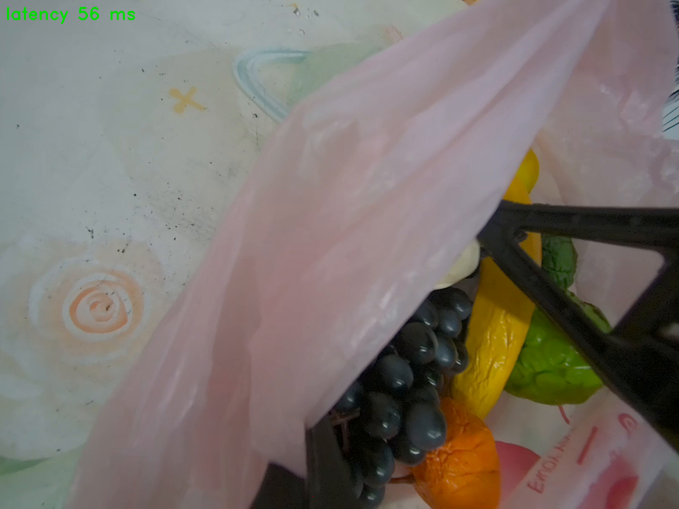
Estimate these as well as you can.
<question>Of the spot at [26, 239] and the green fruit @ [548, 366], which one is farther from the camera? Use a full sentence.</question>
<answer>As for the green fruit @ [548, 366] and the spot at [26, 239], the farther away is the green fruit @ [548, 366].</answer>
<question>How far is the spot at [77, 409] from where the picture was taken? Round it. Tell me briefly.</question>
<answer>The scene depth at the spot at [77, 409] is 12 centimetres.</answer>
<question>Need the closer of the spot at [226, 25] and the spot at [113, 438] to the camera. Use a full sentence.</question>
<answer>Of the spot at [226, 25] and the spot at [113, 438], the camera is closer to the spot at [113, 438].</answer>
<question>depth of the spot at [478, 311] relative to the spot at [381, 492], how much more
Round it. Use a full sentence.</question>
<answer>From the viewpoint, the spot at [478, 311] is farther than the spot at [381, 492] by approximately 5 centimetres.</answer>
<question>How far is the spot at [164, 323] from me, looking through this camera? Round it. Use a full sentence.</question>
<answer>From where the picture was taken, the spot at [164, 323] is about 15 centimetres away.</answer>
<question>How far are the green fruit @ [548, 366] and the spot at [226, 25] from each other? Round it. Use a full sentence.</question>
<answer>The direct distance between the green fruit @ [548, 366] and the spot at [226, 25] works out to 31 centimetres.</answer>
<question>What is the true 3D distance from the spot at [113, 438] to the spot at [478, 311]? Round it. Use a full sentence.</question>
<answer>The distance separating the spot at [113, 438] and the spot at [478, 311] is roughly 20 centimetres.</answer>
